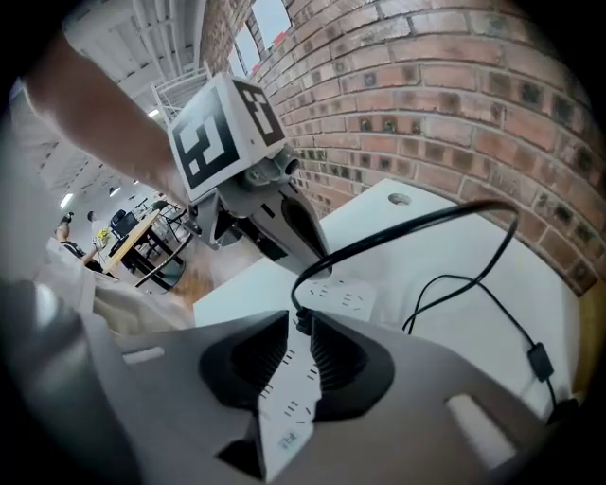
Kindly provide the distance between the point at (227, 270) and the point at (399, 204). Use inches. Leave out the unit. 60.8
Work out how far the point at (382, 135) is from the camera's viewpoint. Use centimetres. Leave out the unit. 31.8
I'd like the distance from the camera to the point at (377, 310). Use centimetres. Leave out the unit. 16.4
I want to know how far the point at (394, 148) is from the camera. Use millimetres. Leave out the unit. 313
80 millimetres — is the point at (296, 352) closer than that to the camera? no
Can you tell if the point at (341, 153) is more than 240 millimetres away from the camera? yes
